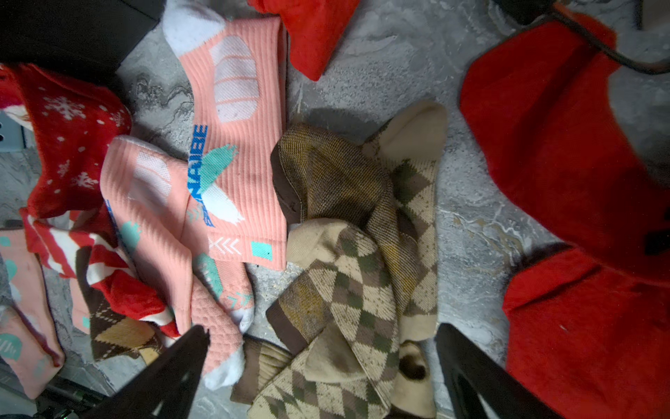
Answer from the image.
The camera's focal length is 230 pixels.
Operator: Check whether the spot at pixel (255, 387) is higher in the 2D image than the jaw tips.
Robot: No.
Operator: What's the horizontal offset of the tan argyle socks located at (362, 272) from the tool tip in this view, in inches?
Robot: It's 0.9 inches right.
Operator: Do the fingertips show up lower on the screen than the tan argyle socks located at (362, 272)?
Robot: Yes.
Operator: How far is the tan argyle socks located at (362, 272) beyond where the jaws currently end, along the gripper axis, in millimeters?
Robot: It's 59 millimeters.
